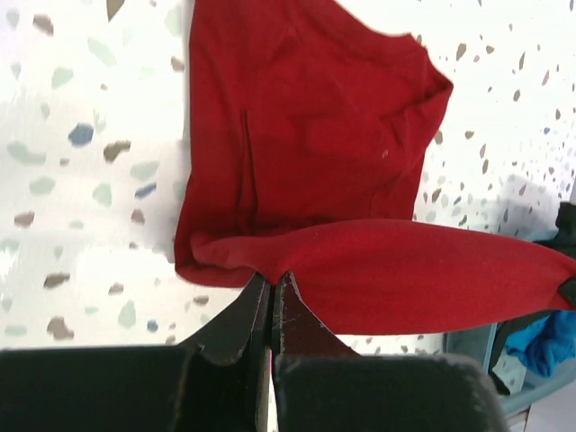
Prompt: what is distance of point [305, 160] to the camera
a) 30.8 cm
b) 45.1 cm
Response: a

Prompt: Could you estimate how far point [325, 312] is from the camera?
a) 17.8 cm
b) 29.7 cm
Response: a

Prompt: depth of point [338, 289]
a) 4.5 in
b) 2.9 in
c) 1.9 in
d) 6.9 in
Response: d

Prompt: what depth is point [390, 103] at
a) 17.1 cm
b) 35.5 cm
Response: b

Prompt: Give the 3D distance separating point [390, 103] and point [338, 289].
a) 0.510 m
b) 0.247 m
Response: b

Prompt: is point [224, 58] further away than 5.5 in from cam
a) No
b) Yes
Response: b

